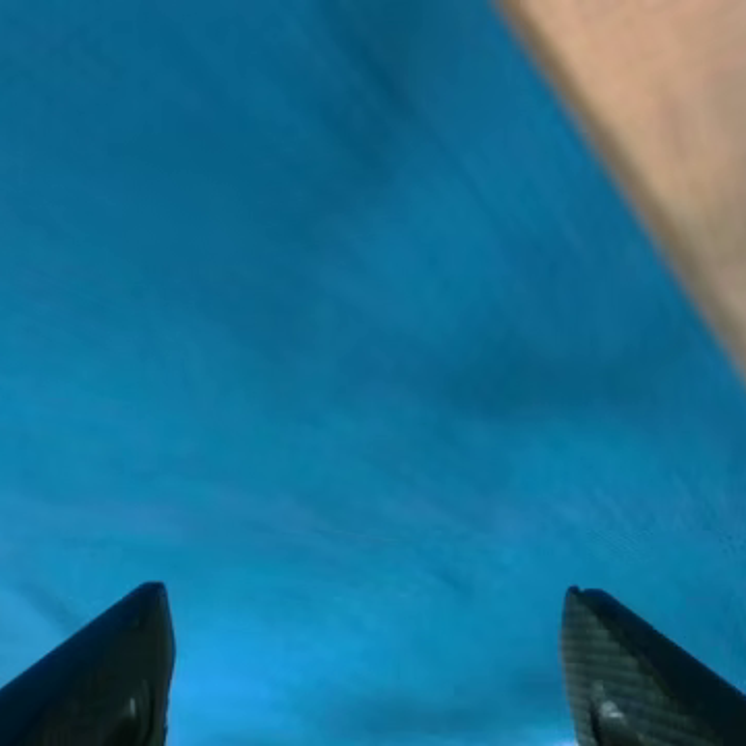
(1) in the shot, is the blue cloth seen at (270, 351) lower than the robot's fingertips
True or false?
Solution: False.
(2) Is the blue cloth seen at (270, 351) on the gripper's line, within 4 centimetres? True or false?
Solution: True.
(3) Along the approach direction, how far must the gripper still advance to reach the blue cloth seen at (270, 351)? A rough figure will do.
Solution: 5 centimetres more.
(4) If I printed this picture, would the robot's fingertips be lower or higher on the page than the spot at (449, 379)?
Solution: In the picture, the robot's fingertips appear lower than the spot at (449, 379).
